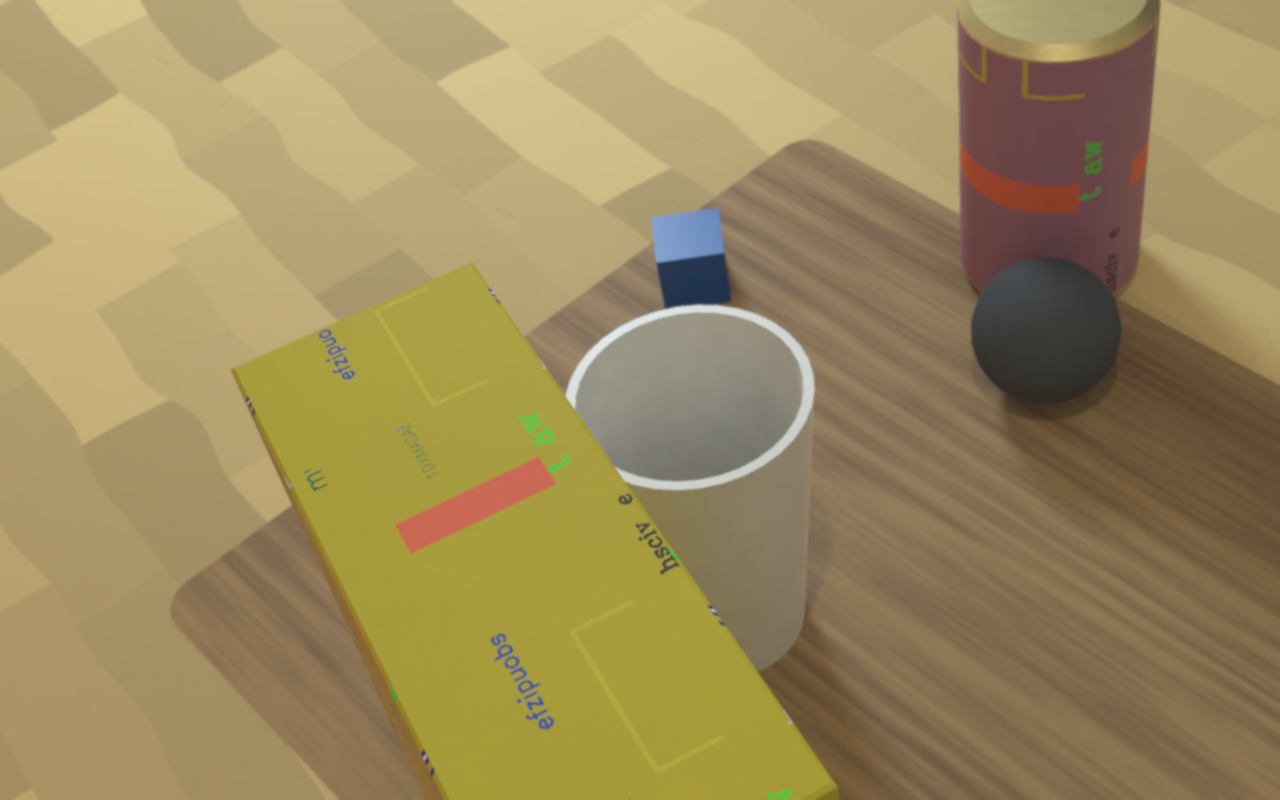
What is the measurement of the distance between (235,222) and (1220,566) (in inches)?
16.97

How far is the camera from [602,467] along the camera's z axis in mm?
337

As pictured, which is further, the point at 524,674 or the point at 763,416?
the point at 763,416

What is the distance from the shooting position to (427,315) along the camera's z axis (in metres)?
0.374

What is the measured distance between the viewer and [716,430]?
55.3 cm

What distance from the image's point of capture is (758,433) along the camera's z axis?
54.7 cm

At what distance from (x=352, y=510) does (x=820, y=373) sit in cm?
33.2

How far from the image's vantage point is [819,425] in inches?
24.75

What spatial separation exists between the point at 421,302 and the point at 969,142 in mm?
295

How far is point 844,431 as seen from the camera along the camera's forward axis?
0.625 meters

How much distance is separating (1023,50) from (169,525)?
345 millimetres

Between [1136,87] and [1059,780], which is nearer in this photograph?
[1059,780]

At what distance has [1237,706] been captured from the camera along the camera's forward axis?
1.731ft

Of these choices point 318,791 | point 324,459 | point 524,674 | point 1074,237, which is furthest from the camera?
point 1074,237

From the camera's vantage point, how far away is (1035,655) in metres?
0.550

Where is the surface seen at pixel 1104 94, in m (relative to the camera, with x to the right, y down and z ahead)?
(0.152, -0.100, 0.573)

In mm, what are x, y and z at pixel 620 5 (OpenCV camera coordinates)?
(-9, -187, 827)

